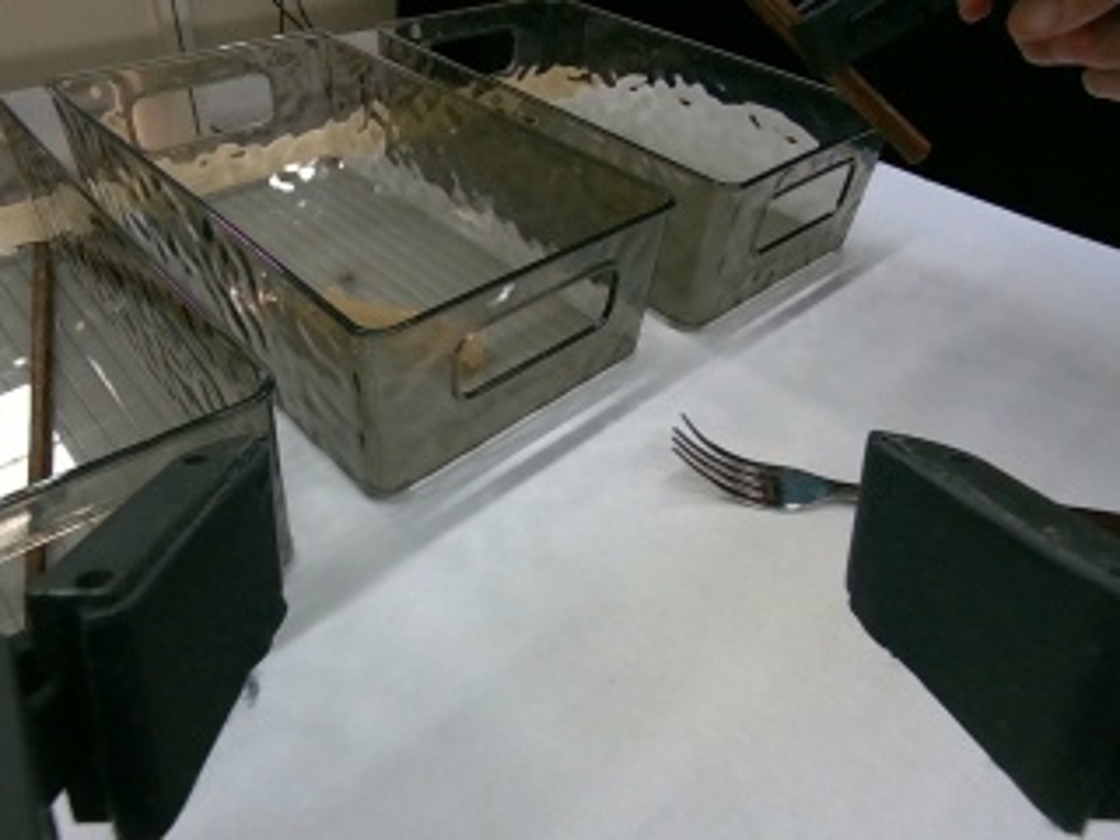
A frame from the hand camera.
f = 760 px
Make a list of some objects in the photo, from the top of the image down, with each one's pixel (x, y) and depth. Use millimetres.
1. clear gray plastic bin: [768, 173], 328 mm
2. clear gray plastic bin: [418, 271], 390 mm
3. brown wooden chopstick: [40, 386], 296 mm

